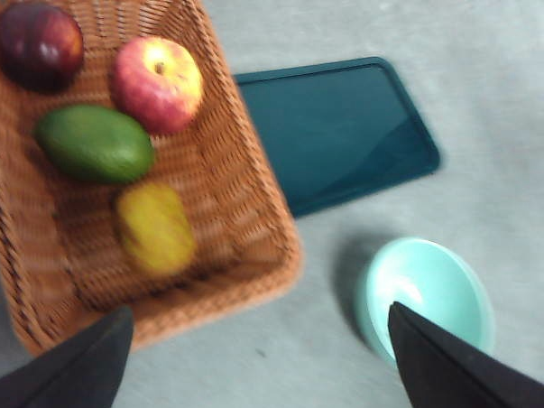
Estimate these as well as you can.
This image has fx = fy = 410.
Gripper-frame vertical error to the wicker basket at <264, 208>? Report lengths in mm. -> 37 millimetres down
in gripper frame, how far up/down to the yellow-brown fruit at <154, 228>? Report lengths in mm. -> 38 millimetres down
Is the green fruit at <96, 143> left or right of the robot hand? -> left
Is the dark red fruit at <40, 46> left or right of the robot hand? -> left
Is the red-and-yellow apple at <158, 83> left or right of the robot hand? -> left
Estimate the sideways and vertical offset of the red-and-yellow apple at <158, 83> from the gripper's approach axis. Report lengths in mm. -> 79 millimetres to the left; 57 millimetres up
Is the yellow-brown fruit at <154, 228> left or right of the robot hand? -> left
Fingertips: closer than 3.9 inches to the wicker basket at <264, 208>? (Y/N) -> N
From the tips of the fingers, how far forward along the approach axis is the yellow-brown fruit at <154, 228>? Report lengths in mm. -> 164 millimetres
